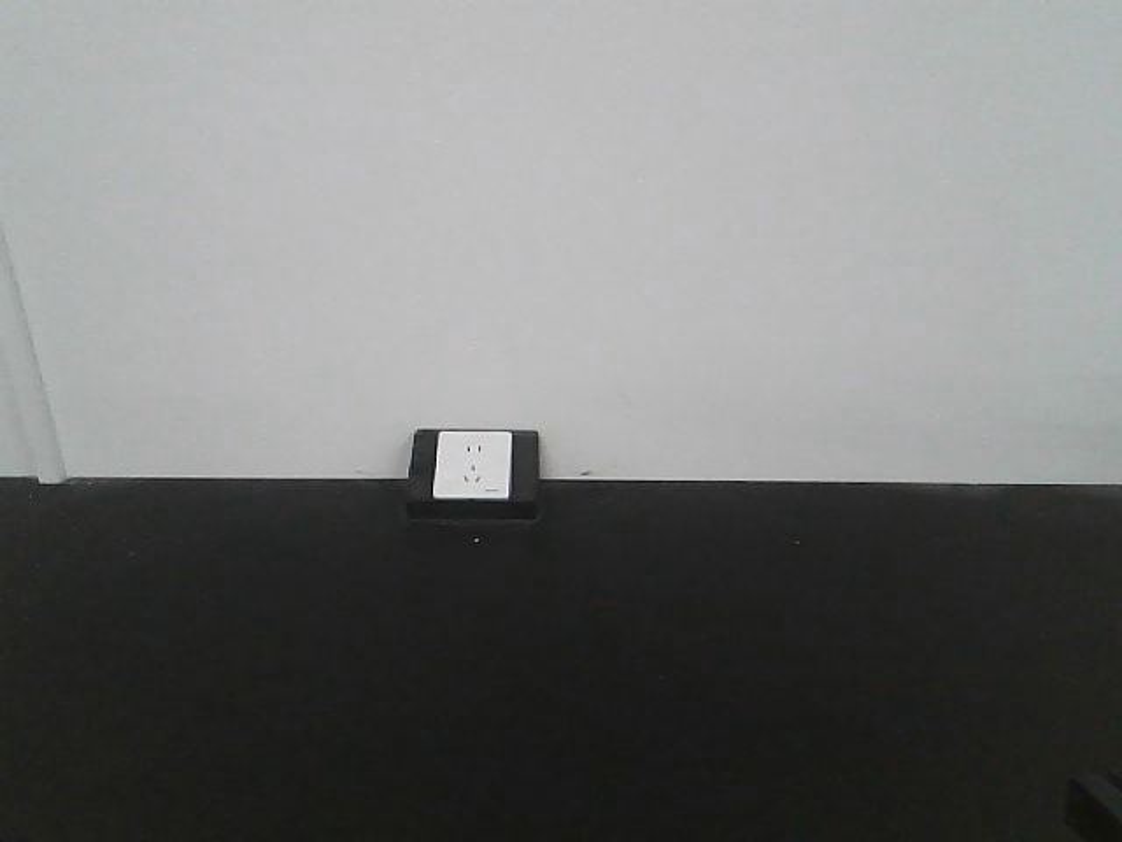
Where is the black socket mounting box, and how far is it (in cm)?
(453, 474), 97.0 cm
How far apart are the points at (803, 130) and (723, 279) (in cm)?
17.1
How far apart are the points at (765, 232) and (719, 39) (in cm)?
19.9
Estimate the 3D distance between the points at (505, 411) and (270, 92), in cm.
42.0
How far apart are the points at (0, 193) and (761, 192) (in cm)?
79.4
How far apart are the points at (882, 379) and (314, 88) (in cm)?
70.0
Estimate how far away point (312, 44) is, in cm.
85.4
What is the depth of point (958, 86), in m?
0.867
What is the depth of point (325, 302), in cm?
95.7
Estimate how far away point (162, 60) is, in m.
0.854
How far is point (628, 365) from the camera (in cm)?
98.9
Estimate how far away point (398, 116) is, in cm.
87.8
